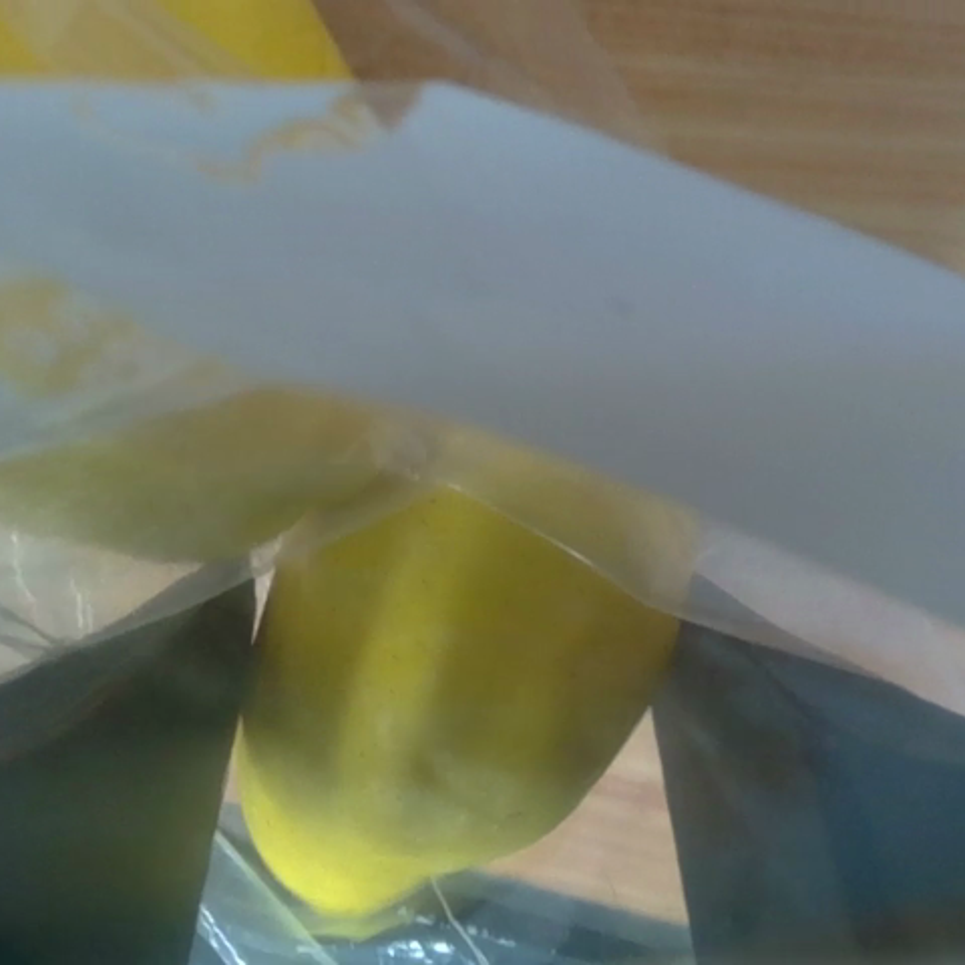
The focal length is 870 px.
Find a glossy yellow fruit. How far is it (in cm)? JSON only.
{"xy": [463, 662], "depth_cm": 10.7}
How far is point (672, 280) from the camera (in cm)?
11.7
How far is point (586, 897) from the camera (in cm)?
25.2
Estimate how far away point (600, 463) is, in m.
0.128
